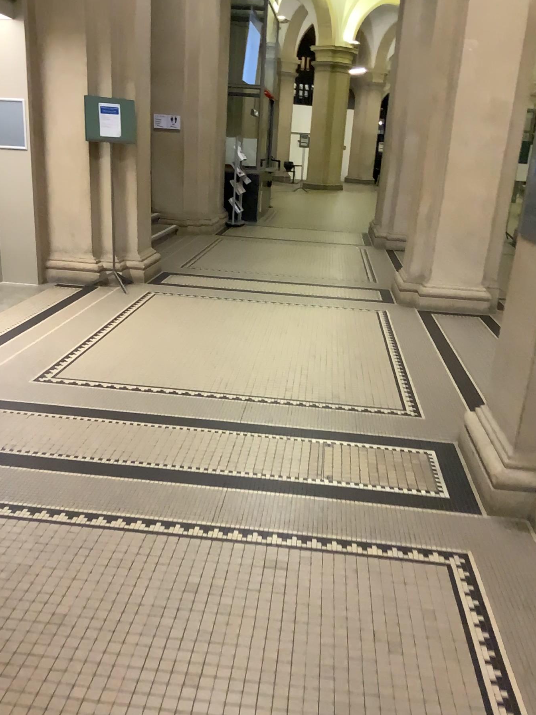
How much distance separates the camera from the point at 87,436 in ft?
10.9

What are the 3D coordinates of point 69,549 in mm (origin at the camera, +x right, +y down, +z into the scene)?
(-750, 726, 2414)

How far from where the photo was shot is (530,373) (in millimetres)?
2748

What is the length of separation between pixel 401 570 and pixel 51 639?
4.12ft

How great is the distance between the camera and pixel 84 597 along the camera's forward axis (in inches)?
85.3

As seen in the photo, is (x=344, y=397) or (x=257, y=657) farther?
(x=344, y=397)

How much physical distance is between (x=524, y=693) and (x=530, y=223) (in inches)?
75.8

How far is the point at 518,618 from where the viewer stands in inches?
86.5

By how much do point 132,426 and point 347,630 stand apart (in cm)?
177

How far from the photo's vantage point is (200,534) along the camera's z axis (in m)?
2.54

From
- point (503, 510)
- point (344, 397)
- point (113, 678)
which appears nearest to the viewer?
point (113, 678)

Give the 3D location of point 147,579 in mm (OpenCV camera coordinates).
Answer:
(-431, 791, 2276)

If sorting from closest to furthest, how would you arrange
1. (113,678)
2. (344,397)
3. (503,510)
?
1. (113,678)
2. (503,510)
3. (344,397)

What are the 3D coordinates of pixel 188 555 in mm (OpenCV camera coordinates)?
(-299, 750, 2415)

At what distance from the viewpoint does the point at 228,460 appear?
3.18m

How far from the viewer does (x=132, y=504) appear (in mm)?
2740

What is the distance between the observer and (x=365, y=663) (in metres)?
1.97

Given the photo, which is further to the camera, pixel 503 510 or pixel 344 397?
pixel 344 397

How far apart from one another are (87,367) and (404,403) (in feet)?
6.89

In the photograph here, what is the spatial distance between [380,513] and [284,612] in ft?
2.60

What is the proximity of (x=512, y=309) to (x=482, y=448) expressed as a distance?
0.67 metres

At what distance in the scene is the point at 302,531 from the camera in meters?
2.62
